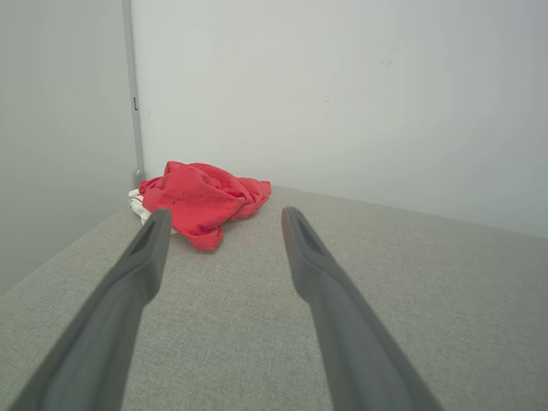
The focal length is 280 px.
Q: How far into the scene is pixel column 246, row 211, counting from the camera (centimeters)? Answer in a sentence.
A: The distance between the lens and pixel column 246, row 211 is 42.1 centimeters.
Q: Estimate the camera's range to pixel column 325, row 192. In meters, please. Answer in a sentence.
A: The camera is separated from pixel column 325, row 192 by 0.789 meters.
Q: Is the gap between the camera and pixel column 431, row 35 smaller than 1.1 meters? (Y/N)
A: Y
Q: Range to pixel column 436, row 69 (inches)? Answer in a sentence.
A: Measured from the camera, pixel column 436, row 69 is 24.6 inches away.
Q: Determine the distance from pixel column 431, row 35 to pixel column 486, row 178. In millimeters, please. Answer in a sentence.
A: The segment joining pixel column 431, row 35 and pixel column 486, row 178 has a length of 348 millimeters.
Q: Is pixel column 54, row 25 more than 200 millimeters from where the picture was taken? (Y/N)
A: Y
